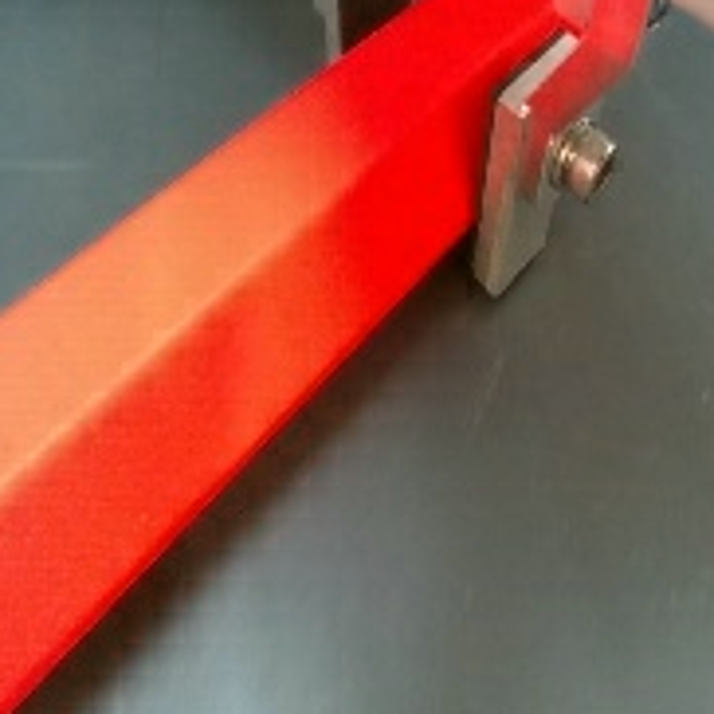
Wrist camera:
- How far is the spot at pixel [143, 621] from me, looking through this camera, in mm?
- 110 mm.
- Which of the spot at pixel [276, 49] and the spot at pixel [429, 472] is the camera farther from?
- The spot at pixel [276, 49].
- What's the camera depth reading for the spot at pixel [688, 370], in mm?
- 129 mm.
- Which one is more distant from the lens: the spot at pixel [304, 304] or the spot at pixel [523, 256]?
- The spot at pixel [523, 256].
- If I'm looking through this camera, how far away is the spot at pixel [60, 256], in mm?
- 147 mm.
